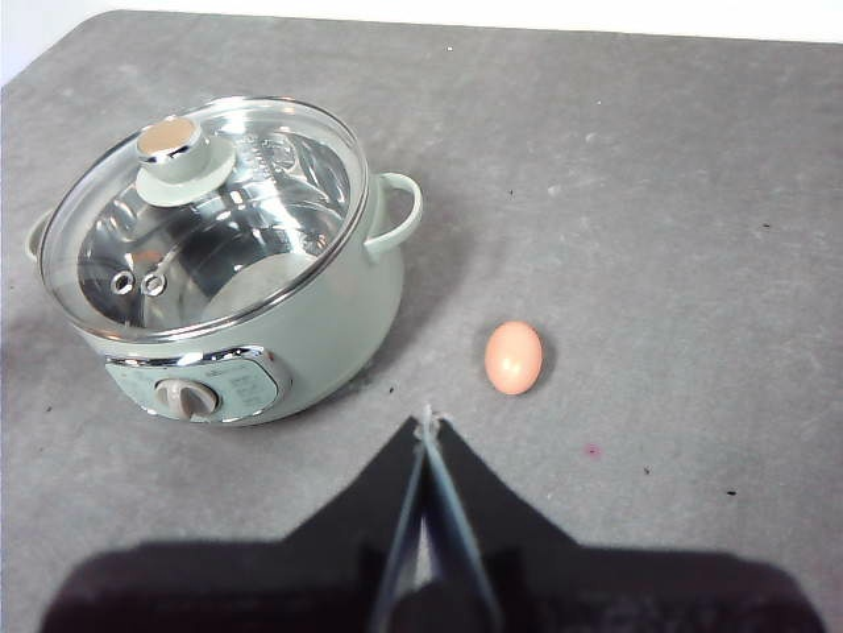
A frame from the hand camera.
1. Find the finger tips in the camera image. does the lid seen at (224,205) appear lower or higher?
Higher
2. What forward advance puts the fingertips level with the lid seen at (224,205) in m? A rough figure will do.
0.40 m
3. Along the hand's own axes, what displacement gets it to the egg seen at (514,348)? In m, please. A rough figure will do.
Right by 0.06 m, down by 0.11 m, forward by 0.28 m
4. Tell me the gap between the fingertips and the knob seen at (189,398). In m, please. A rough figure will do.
0.31 m
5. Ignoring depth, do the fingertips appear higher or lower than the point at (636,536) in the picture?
Higher
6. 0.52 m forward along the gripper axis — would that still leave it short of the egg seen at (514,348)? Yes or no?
No
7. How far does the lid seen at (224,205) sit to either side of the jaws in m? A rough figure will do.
Left by 0.18 m
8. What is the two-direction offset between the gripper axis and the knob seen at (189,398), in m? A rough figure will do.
Left by 0.16 m, down by 0.12 m
